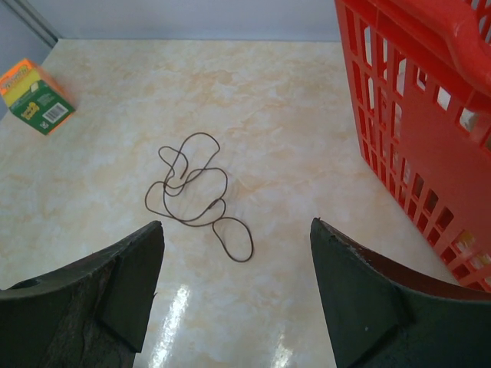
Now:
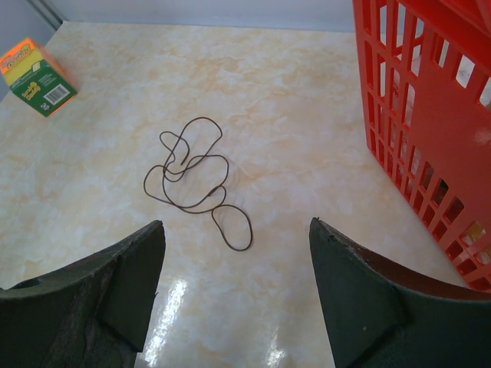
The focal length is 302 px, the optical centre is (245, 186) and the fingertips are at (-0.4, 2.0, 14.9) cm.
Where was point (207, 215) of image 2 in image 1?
[208, 228]
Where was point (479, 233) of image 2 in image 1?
[470, 240]
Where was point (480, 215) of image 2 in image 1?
[469, 225]
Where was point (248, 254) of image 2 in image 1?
[250, 265]
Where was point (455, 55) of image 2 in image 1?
[434, 84]
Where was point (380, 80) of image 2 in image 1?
[368, 95]
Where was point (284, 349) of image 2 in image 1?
[288, 358]
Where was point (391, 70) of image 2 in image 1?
[378, 89]
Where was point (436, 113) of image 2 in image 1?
[421, 131]
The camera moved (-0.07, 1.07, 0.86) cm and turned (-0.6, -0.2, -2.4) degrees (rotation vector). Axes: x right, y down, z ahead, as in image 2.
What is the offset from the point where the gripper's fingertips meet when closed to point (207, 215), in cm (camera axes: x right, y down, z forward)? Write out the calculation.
Match in image 1: (208, 228)
Lens distortion: small
With the camera's turn undone = (208, 228) rotated by (0.6, 0.2, 2.4) degrees = (207, 223)
Shift in y = 223 - 215 = 8 px, too small to triangulate
Depth by eye ~ 36.1 cm
Right of the camera = (x - centre x) * depth / focal length = (207 - 245) * 36.1 / 302 = -4.5 cm
Down from the camera = (y - centre y) * depth / focal length = (215 - 186) * 36.1 / 302 = 3.5 cm
From the fingertips = (right, down, depth) - fingertips = (-4.5, 3.5, 36.1) - (-0.4, 2.0, 14.9) = (-4.1, 1.5, 21.2) cm
Between the fingers? no
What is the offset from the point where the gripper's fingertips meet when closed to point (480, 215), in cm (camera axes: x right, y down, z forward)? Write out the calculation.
Match in image 1: (469, 225)
Lens distortion: small
With the camera's turn undone = (469, 225) rotated by (0.6, 0.2, 2.4) degrees = (469, 231)
Shift in y = 231 - 215 = 16 px
Pixels from centre = 231 - 186 = 45 px
Depth = (focal length * move down - pixels from centre * move ahead) / shift = (302 * 1.07 - 45 * 0.86) / 16 = (323.14 - 38.7) / 16 = 284.44 / 16 = 17.8 cm
Right of the camera ~ 14.1 cm
Down from the camera ~ 1.8 cm
From the fingertips = (right, down, depth) - fingertips = (14.1, 1.8, 17.8) - (-0.4, 2.0, 14.9) = (14.5, -0.2, 2.9) cm
Between the fingers? no
